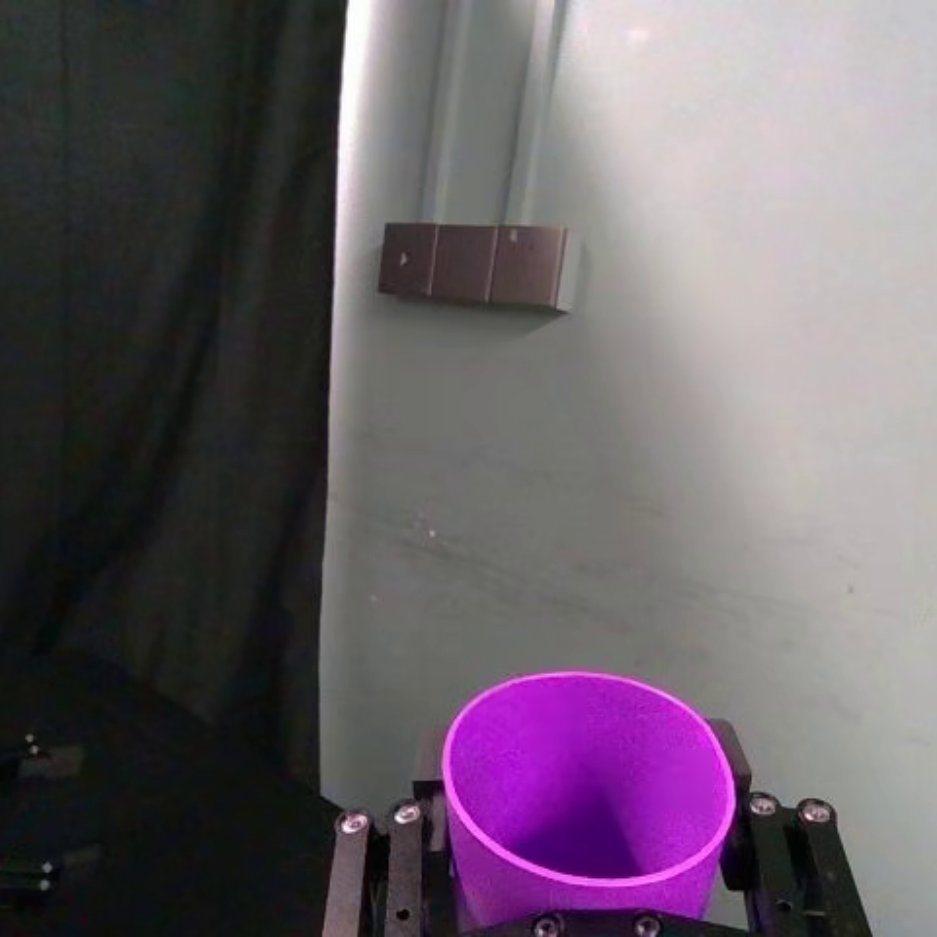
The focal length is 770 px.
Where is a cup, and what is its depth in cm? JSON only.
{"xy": [582, 791], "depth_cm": 16.0}
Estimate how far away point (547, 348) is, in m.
0.88
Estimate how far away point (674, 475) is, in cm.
79.9
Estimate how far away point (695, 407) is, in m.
0.79
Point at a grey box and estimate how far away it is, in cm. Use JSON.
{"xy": [477, 264], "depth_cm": 89.1}
